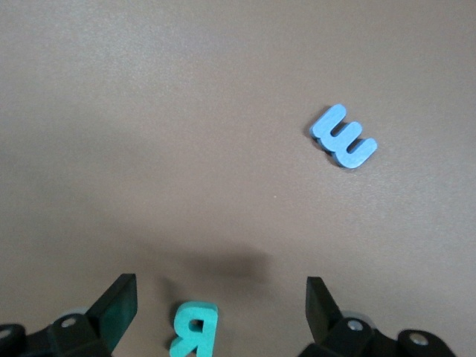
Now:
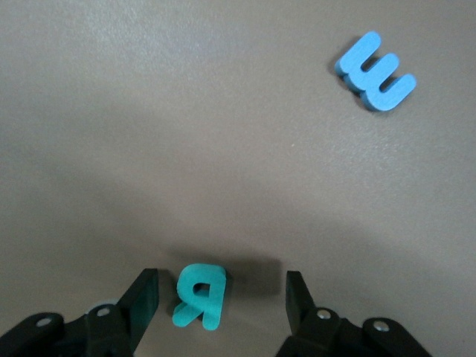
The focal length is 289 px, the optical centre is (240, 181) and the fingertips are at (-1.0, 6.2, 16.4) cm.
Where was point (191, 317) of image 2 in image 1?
[186, 351]
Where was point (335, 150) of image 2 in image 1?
[313, 199]
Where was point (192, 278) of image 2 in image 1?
[188, 314]
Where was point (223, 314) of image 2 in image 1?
[216, 348]
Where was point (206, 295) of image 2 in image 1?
[200, 330]
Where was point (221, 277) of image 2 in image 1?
[213, 313]
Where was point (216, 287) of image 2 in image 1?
[208, 323]
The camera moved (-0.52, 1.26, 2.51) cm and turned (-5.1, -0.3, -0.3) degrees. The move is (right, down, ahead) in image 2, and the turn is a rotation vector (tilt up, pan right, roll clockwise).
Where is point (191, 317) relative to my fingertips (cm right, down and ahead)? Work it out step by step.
In image 1: (186, 351)
Lens distortion: small
Without the rotation = (186, 351) rotated by (5.1, 0.3, 0.3) degrees = (189, 318)
Disparity in x = 189 − 191 = -2 px, too small to triangulate
Estimated depth ≈ 15.2 cm
Right of the camera = (x − centre x) × depth ÷ focal length = (191 − 240) × 15.2 ÷ 289 = -2.6 cm
Down from the camera = (y − centre y) × depth ÷ focal length = (317 − 181) × 15.2 ÷ 289 = 7.2 cm
From the fingertips = (right, down, depth) − fingertips = (-2.6, 7.2, 15.2) − (-1.0, 6.2, 16.4) = (-1.6, 1.0, -1.2) cm
Would the fingertips close on that exact spot? yes
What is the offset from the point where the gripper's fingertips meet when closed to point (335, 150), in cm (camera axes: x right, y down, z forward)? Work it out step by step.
In image 1: (313, 199)
Lens distortion: small
Without the rotation = (313, 199) rotated by (5.1, 0.3, 0.3) degrees = (314, 174)
Disparity in y = 174 − 150 = 24 px
Pixels from centre = 174 − 181 = -7 px
Depth = (focal length × move down − pixels from centre × move ahead) ÷ disparity = (289 × 1.26 − (-7) × 2.51) ÷ 24 = (364.14 − (-17.57)) ÷ 24 = 381.71 ÷ 24 = 15.9 cm
Right of the camera = (x − centre x) × depth ÷ focal length = (335 − 240) × 15.9 ÷ 289 = 5.2 cm
Down from the camera = (y − centre y) × depth ÷ focal length = (150 − 181) × 15.9 ÷ 289 = -1.7 cm
From the fingertips = (right, down, depth) − fingertips = (5.2, -1.7, 15.9) − (-1.0, 6.2, 16.4) = (6.2, -7.9, -0.5) cm
Would the fingertips close on that exact spot? no
